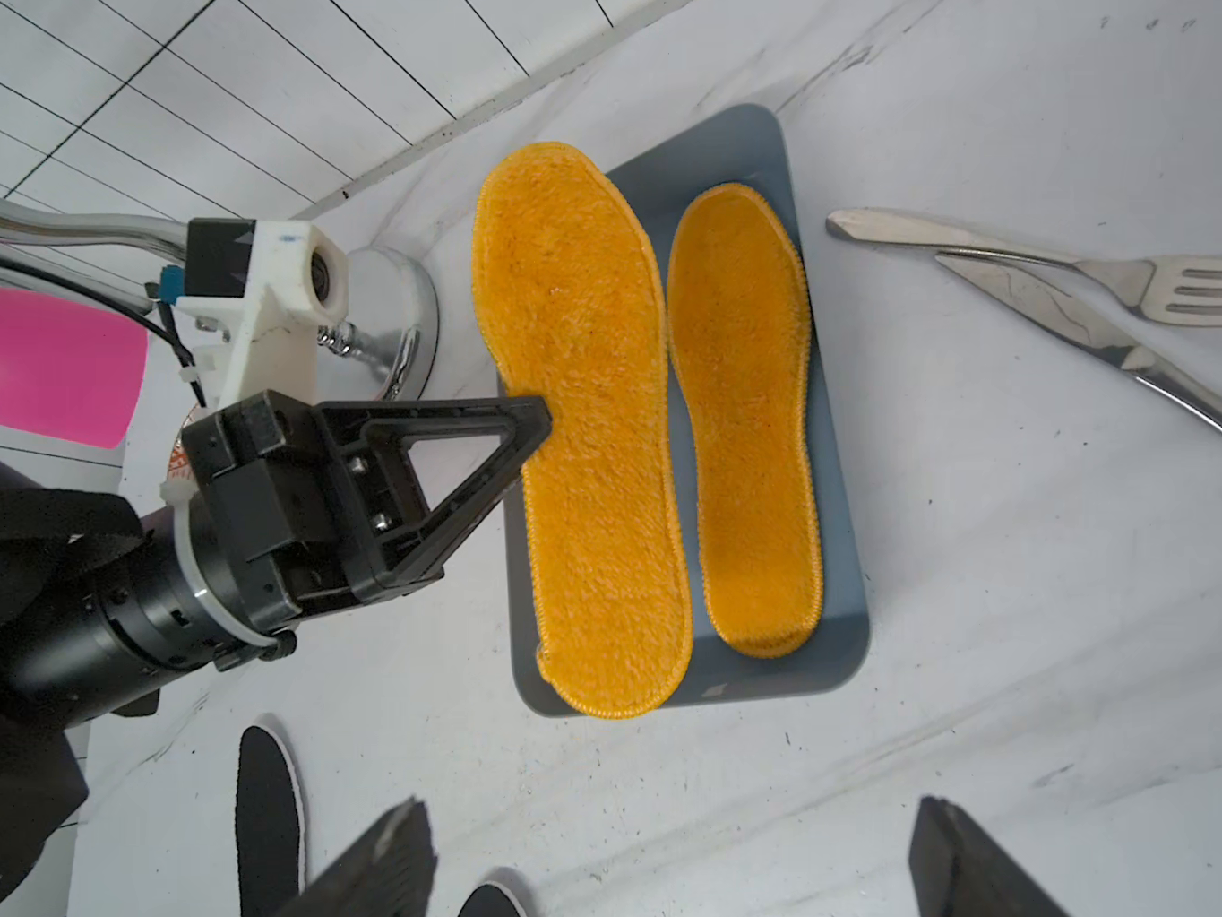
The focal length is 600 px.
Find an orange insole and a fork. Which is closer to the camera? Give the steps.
Orange insole: pixel (735, 272), depth ≈ 32.1 cm
Fork: pixel (1183, 289), depth ≈ 23.9 cm
Comparison: 23.9 < 32.1
Answer: fork
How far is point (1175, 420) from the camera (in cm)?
23.5
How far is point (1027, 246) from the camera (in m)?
0.268
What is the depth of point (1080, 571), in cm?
24.2
